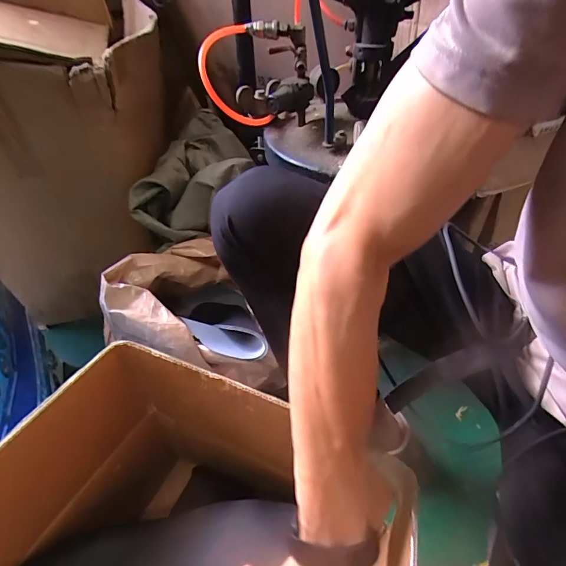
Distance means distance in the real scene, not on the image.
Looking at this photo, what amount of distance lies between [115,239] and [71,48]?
0.572 metres

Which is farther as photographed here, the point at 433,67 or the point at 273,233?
the point at 273,233

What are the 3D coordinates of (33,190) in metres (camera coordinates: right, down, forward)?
(-0.448, -0.166, 0.676)

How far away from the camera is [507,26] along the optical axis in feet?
0.549

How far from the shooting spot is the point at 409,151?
20.9cm

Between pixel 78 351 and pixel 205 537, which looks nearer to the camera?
pixel 205 537

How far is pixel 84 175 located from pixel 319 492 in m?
0.655

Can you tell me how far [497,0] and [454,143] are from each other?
0.061 metres

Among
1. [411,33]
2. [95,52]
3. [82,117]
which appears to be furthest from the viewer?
[95,52]

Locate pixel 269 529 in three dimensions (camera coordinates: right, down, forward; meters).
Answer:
(-0.016, 0.278, 0.425)

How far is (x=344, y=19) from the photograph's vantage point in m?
0.577

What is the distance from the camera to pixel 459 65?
0.184m

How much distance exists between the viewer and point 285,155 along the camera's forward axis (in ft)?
1.900

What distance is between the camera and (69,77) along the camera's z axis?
1.825 ft

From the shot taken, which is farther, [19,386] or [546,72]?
[19,386]

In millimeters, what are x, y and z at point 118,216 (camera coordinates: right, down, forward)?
(-336, -137, 771)

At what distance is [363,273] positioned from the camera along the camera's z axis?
0.248m

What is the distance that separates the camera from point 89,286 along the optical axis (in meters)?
0.850

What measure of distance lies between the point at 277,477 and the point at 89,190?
597 mm

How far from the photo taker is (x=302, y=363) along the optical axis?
0.274 meters

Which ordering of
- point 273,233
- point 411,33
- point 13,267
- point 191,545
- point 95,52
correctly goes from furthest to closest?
point 95,52 → point 13,267 → point 411,33 → point 191,545 → point 273,233

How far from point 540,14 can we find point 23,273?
35.28 inches

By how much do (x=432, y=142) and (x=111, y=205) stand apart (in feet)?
2.269
